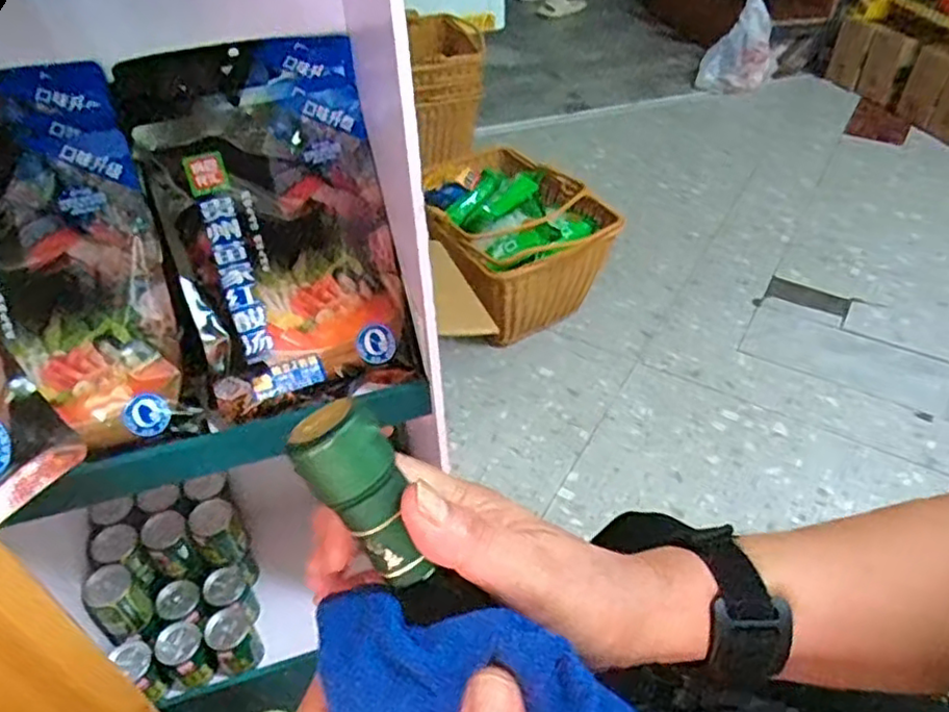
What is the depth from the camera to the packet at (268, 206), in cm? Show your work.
Edge pixels: (224, 43), (314, 401)
True size parallel to the image plane: about 31.3 cm
Size in pixels = sqrt((314 - 224)^2 + (401 - 43)^2) = 369 px
Focal length: about 690 px
Distance = focal length * true size / size in pixels = 690 * 31.3 / 369 = 58.5 cm
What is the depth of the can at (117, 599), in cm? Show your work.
Edge pixels: (92, 572), (142, 633)
True size parallel to the image plane: about 8.7 cm
Size in pixels = sqrt((142 - 92)^2 + (633 - 572)^2) = 79 px
Distance = focal length * true size / size in pixels = 690 * 8.7 / 79 = 76.0 cm
